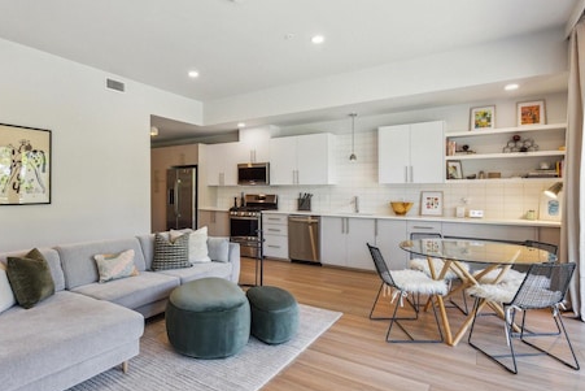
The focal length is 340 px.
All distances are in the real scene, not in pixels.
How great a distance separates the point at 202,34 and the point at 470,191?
4.20m

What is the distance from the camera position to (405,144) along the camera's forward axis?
5.20 meters

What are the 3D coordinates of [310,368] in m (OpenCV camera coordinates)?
(0.12, 1.28, 2.53)

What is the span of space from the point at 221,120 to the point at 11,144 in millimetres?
3130

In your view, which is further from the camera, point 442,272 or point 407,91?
point 407,91

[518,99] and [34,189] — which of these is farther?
[518,99]

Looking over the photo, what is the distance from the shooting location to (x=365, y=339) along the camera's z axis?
3.03 meters

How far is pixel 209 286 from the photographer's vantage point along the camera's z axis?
2936mm

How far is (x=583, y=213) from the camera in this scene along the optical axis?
342cm

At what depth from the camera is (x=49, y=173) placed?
3.89 meters

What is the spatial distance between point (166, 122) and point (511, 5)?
16.7 ft

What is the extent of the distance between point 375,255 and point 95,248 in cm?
275

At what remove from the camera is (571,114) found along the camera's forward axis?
360 centimetres

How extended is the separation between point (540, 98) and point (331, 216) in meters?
3.19

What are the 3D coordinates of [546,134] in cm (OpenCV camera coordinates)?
(327, -79, 467)

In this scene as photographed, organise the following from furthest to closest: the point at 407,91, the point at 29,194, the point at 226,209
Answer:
the point at 226,209 > the point at 407,91 > the point at 29,194

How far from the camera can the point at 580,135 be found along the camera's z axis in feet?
11.7

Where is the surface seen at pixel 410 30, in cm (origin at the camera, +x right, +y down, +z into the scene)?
(120, -170, 360)

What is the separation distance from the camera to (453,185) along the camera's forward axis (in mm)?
5246

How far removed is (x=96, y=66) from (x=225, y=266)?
3.15 m

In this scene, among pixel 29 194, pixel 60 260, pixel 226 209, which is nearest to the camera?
pixel 60 260

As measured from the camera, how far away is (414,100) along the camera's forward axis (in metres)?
4.76

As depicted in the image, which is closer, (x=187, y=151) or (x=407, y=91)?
(x=407, y=91)
